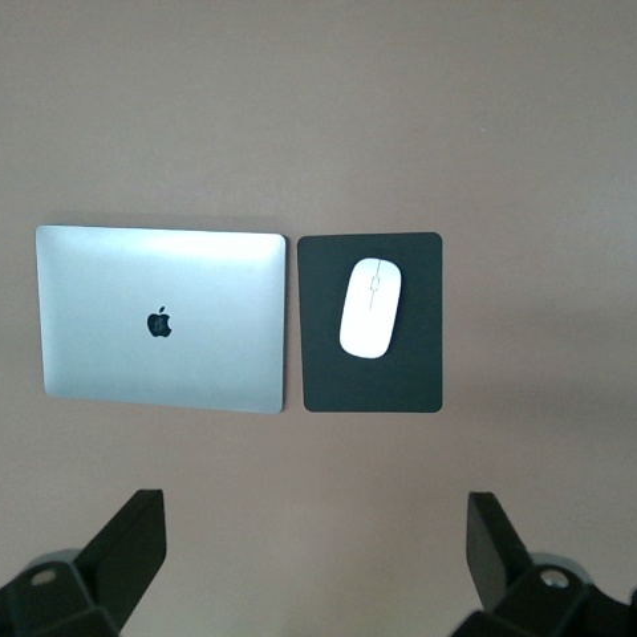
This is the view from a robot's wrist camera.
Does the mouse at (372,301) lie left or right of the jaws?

Right

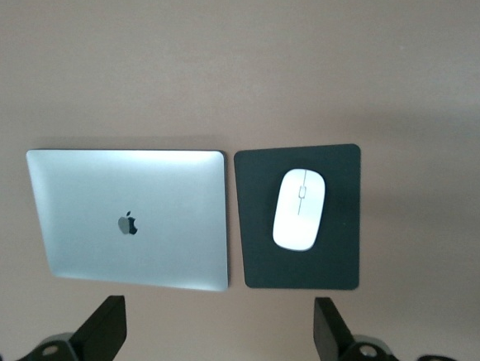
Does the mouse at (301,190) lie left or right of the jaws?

Right

